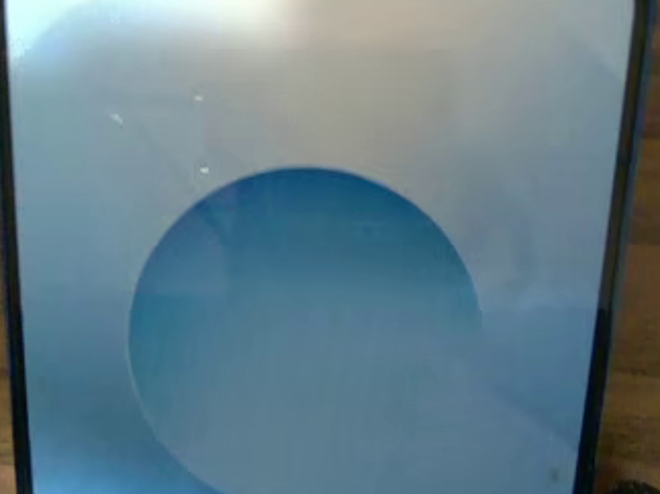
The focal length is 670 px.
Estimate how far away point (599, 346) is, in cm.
8.6
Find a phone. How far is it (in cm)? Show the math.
Location: (319, 101)
Opposite edges: (7, 285), (616, 285)
Size in the image = 616 - 7 = 609 px
Actual size ≈ 7.8 cm
Depth = focal length * actual size / size in the image = 670 * 7.8 / 609 = 8.6 cm
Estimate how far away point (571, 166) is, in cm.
8.1
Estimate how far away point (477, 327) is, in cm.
8.4
